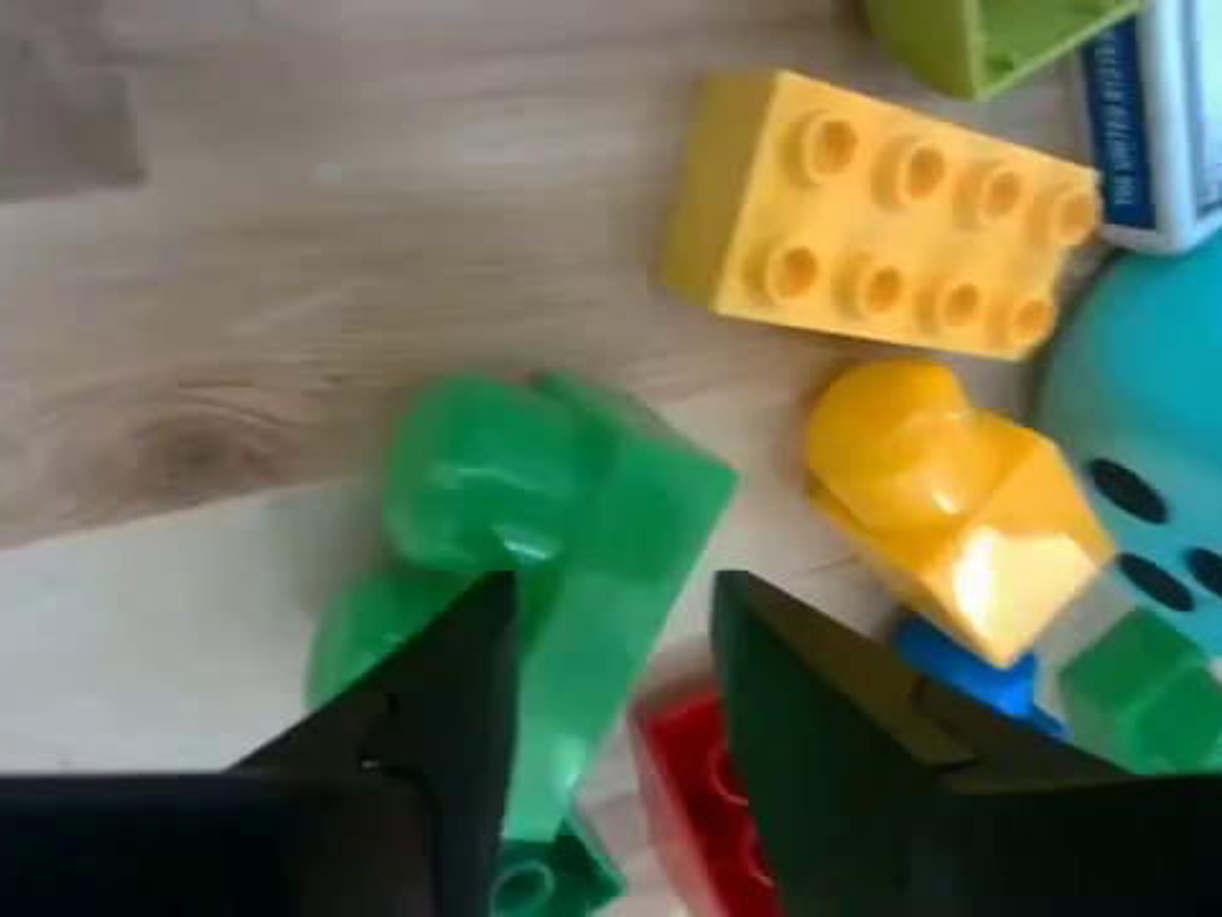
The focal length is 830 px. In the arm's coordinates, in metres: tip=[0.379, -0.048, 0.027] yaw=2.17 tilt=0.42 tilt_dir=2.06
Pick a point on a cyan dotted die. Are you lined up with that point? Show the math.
Cyan dotted die: at (1202, 373)
Where the gripper would land: (625, 608)
Gap right in the image ≈ 0.107 m
Gap up in the image ≈ 0.022 m
Image right, in the arm's axes = (cos(yaw), sin(yaw)) = (cos(2.17), sin(2.17)) = (-0.564, 0.826)
Image up, in the arm's axes = (-sin(yaw), cos(yaw)) = (-0.826, -0.564)
Move = gap right × image right + gap up × image up = 0.107 × (-0.564, 0.826) + 0.022 × (-0.826, -0.564) = (-0.079, 0.076) m
New position = tip + move = (0.379, -0.048) + (-0.079, 0.076) = (0.300, 0.028) m
Length of the move = √((-0.079)² + 0.076²) = 0.110 m
Lined up (within 0.02 m)? 0.110 ≥ 0.02, so no
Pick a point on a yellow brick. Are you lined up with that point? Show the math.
Yellow brick: at (869, 225)
Where the gripper would land: (625, 608)
Gap right in the image ≈ 0.043 m
Gap up in the image ≈ 0.047 m
Image right, in the arm's axes = (cos(yaw), sin(yaw)) = (cos(2.17), sin(2.17)) = (-0.564, 0.826)
Image up, in the arm's axes = (-sin(yaw), cos(yaw)) = (-0.826, -0.564)
Move = gap right × image right + gap up × image up = 0.043 × (-0.564, 0.826) + 0.047 × (-0.826, -0.564) = (-0.063, 0.009) m
New position = tip + move = (0.379, -0.048) + (-0.063, 0.009) = (0.316, -0.039) m
Length of the move = √((-0.063)² + 0.009²) = 0.064 m
Lined up (within 0.02 m)? 0.064 ≥ 0.02, so no
